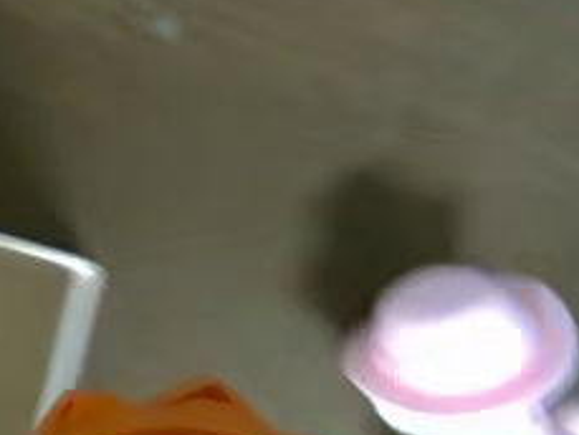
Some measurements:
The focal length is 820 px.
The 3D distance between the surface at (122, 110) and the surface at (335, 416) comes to 129 mm.
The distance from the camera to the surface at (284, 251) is 292 mm.
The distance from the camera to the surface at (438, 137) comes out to 309 mm.
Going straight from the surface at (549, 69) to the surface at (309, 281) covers 116 mm.
